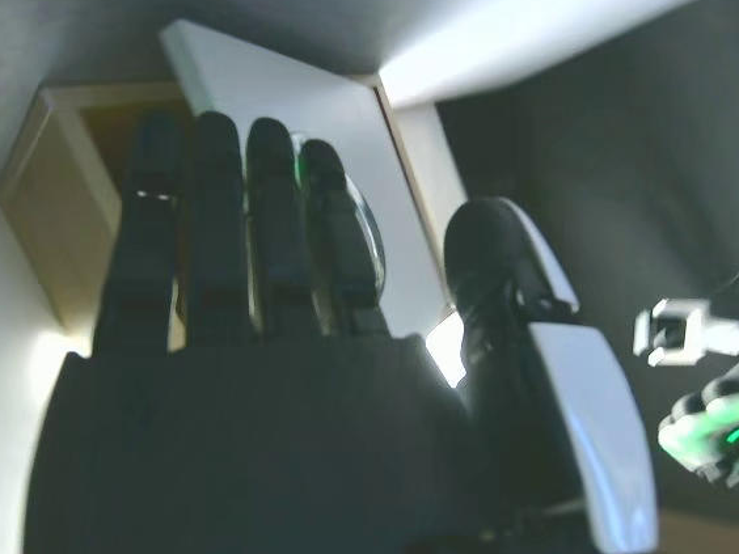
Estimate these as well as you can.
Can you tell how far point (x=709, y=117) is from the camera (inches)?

24.9 in

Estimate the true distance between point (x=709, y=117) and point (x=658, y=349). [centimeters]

49.6 cm

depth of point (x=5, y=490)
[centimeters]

31.9 cm

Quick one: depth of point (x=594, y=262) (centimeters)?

82.5 cm

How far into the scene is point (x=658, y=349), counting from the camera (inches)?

14.6 in

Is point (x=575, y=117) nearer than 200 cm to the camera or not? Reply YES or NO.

YES

